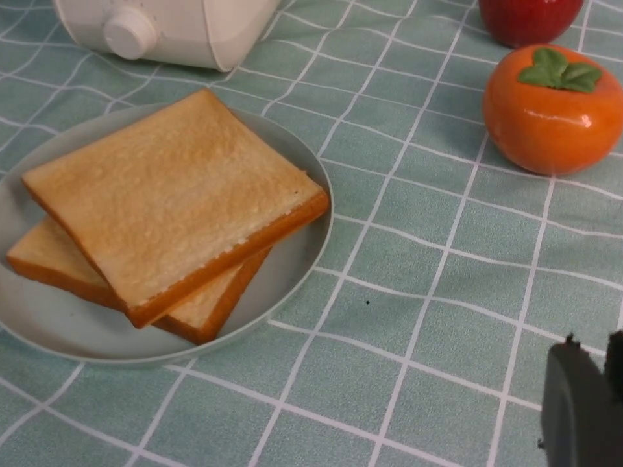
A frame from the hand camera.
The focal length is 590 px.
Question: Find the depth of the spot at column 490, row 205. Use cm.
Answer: ~34.5 cm

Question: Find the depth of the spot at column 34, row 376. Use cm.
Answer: ~28.3 cm

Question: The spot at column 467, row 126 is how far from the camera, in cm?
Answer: ~40.0 cm

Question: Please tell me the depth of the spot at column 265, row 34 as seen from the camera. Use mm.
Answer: ~479 mm

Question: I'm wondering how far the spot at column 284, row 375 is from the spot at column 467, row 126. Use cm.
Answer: ~22.2 cm

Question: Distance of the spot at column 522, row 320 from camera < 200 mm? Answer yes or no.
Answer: no

